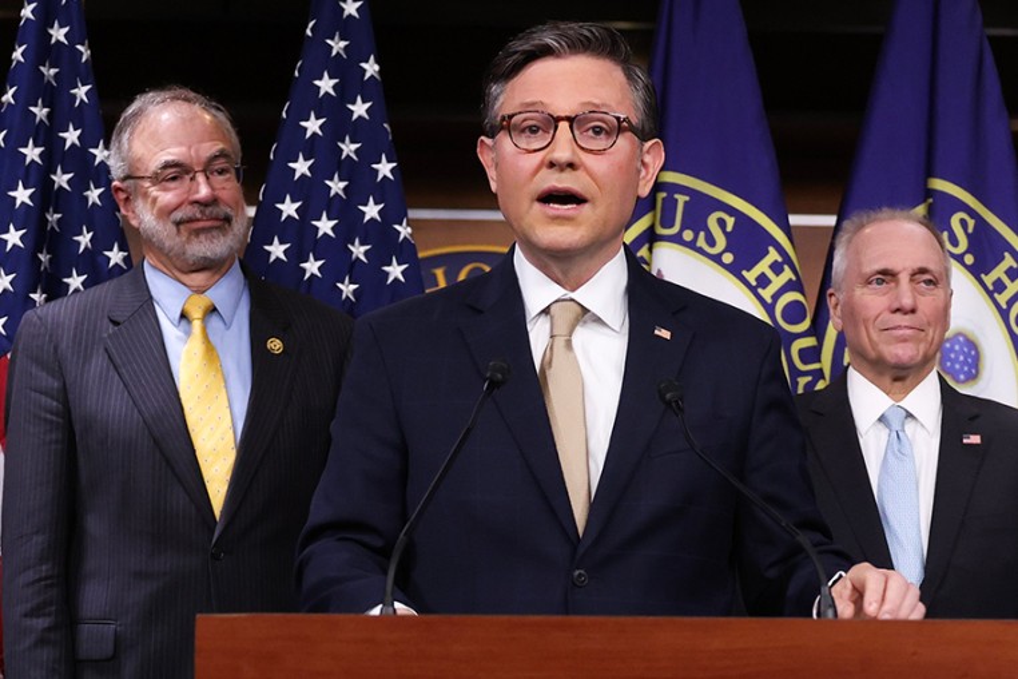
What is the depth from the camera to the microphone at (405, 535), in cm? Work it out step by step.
Opposite edges: (500, 361), (381, 612)
Physical size across the view ≈ 32.9 cm
Apparent size = √((500 - 381)² + (612 - 361)²) = 278 px
Focal length ≈ 3150 px
Depth = focal length × physical size / apparent size = 3150 × 32.9 / 278 = 372.8 cm
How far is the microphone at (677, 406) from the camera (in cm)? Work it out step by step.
Opposite edges: (664, 382), (837, 610)
Physical size across the view ≈ 35.2 cm
Apparent size = √((837 - 664)² + (610 - 382)²) = 286 px
Depth = focal length × physical size / apparent size = 3150 × 35.2 / 286 = 387.7 cm
